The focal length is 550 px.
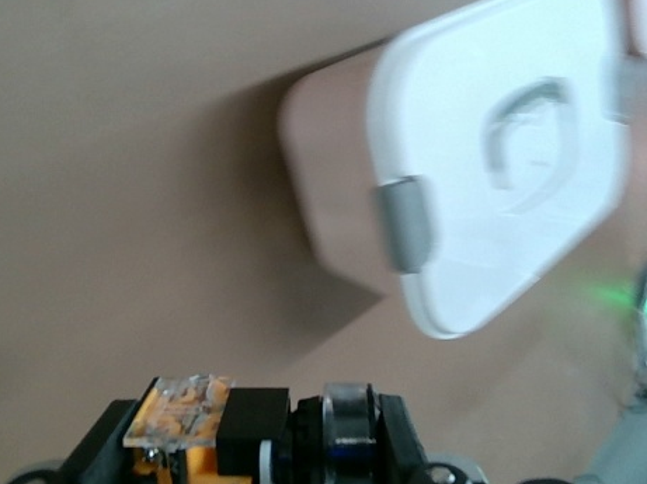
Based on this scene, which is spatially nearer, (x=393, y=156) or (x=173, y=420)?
(x=173, y=420)

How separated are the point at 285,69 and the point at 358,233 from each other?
0.559 ft

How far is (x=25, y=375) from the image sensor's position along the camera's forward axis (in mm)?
368

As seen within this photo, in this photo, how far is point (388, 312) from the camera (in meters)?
0.605

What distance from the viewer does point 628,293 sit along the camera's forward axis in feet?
3.443

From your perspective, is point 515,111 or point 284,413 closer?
point 284,413

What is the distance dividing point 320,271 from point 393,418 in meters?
0.390

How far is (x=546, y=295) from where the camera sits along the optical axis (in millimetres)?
841

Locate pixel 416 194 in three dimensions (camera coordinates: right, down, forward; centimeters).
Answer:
(6.2, -3.2, 37.0)

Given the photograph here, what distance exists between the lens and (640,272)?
3.532 feet

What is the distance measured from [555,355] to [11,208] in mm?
816

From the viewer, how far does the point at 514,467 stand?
0.857m

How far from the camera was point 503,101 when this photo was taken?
42.0 cm

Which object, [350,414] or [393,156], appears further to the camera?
[393,156]

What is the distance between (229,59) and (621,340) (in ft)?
3.132

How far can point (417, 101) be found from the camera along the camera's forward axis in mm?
360

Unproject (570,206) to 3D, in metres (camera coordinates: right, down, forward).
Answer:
(0.226, -0.033, 0.510)

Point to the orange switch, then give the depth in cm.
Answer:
(239, 462), 13.5 cm
